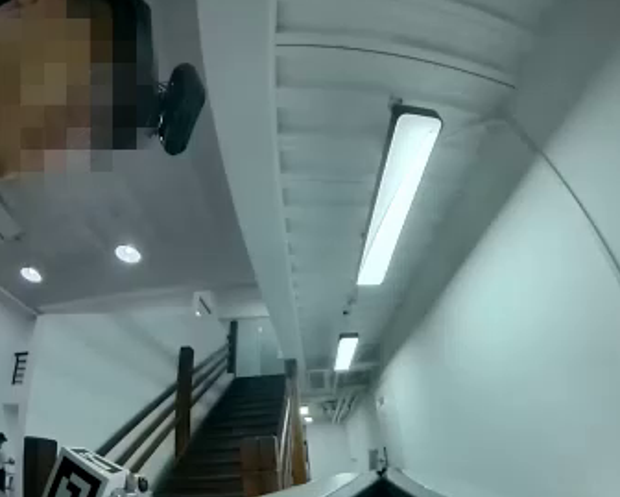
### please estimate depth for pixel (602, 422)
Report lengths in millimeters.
487 millimeters

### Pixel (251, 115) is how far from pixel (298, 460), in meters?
3.128 meters

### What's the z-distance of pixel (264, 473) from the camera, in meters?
0.958 meters

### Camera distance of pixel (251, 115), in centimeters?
121.5 centimeters

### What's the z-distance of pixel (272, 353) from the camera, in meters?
4.374 meters

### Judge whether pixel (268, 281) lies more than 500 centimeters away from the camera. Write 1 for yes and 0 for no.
0

